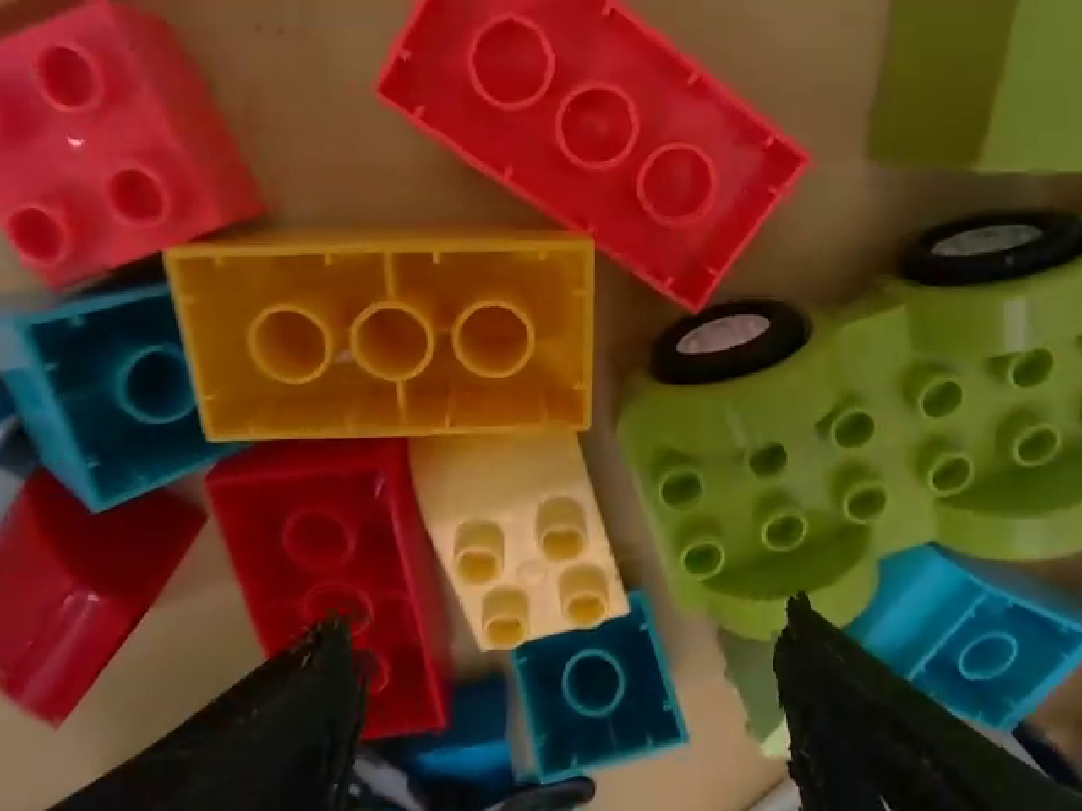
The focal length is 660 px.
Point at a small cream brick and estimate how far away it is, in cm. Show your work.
Pixel: (524, 521)
Edges: (437, 552), (595, 503)
Span in the image = sqrt((595 - 437)^2 + (552 - 503)^2) = 165 px
Actual span ≈ 3.2 cm
Distance = focal length * actual span / span in the image = 660 * 3.2 / 165 = 12.8 cm
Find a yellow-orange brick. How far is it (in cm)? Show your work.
Pixel: (550, 397)
Edges: (184, 339), (593, 326)
Span in the image = sqrt((593 - 184)^2 + (339 - 326)^2) = 409 px
Actual span ≈ 6.5 cm
Distance = focal length * actual span / span in the image = 660 * 6.5 / 409 = 10.5 cm
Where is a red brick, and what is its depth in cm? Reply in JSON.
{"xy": [594, 125], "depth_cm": 10.8}
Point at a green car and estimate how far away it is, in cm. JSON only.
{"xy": [879, 446], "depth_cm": 12.1}
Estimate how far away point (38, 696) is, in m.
0.12
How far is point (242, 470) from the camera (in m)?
0.12
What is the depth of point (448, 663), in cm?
15.3
